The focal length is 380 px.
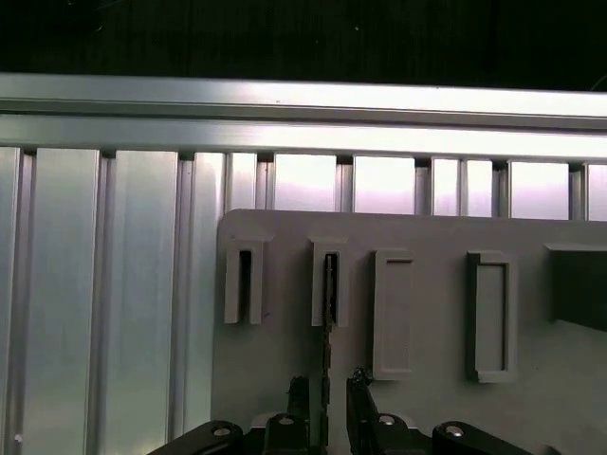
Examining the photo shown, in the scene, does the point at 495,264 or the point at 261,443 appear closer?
the point at 261,443

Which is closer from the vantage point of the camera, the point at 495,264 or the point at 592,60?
the point at 495,264

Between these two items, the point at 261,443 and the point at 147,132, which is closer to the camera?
the point at 261,443

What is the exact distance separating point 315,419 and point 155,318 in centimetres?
9.1

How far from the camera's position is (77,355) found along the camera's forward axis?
0.182m

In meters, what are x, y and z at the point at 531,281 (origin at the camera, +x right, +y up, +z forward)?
(0.112, -0.024, 0.181)

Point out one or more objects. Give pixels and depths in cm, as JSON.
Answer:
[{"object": "grey holder", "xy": [428, 236], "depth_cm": 18.0}]

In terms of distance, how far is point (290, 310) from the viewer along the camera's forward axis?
179mm

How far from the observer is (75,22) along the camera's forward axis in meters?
0.946

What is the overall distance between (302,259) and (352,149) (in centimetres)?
6.1

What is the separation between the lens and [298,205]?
0.186m

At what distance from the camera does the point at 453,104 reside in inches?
7.44

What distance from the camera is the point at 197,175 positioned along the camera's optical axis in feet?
0.612

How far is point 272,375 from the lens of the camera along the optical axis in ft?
0.585

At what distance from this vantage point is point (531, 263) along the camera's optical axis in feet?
0.596

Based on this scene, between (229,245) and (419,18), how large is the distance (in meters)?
1.038

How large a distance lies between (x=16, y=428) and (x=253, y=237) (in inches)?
5.84

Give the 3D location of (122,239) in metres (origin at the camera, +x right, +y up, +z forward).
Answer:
(-0.088, -0.003, 0.184)
